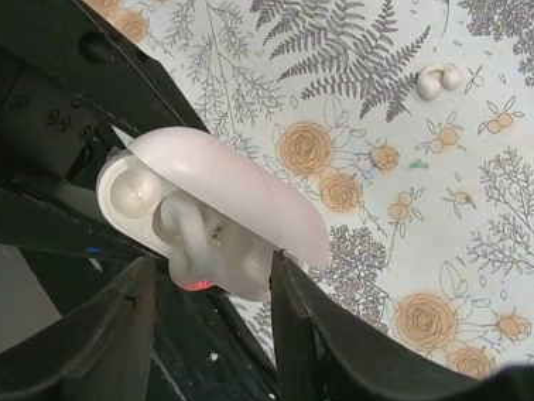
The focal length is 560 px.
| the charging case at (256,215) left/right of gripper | right |
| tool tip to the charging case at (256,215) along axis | 0.8 cm |
